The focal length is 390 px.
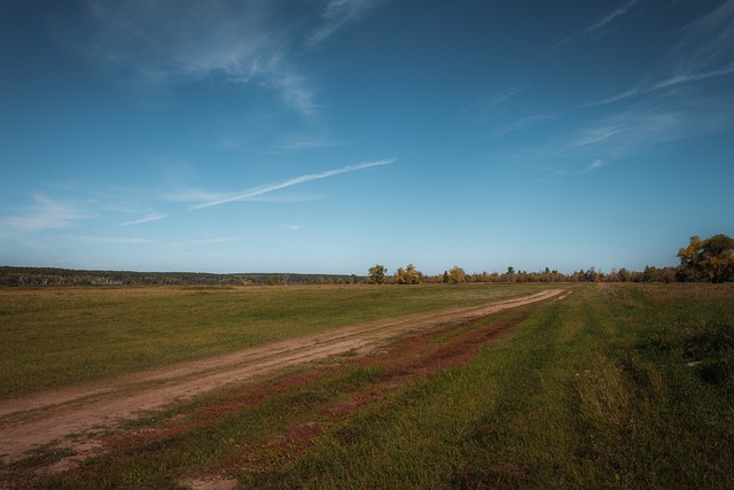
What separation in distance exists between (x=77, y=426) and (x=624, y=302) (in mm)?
44243

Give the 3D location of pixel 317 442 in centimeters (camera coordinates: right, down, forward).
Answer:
(-100, 397, 780)

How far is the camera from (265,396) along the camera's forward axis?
11586 millimetres

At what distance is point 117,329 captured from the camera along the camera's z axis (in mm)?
26844

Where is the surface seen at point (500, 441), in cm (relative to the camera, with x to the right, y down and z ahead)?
(247, 363, 717)

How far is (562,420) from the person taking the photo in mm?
7910

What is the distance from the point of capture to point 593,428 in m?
7.39

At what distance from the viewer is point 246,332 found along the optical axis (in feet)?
86.7

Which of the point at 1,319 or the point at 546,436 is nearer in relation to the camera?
the point at 546,436

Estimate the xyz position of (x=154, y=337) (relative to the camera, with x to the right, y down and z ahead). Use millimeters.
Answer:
(-13295, 5805, 24234)

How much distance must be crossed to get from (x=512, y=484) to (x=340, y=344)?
1579cm

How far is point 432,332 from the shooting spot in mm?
24453

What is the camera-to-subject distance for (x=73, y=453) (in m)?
8.06

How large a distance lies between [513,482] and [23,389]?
621 inches

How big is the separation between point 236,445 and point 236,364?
9.45 m

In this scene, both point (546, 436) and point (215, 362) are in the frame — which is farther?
point (215, 362)

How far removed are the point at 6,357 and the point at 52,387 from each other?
752 centimetres

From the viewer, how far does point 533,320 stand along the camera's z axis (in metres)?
27.6

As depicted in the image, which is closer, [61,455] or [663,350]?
[61,455]

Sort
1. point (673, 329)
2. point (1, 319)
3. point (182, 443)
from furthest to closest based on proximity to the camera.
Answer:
point (1, 319) > point (673, 329) > point (182, 443)

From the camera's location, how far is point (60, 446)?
8.43 m

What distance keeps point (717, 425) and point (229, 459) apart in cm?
895

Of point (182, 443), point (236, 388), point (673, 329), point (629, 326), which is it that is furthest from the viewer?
point (629, 326)
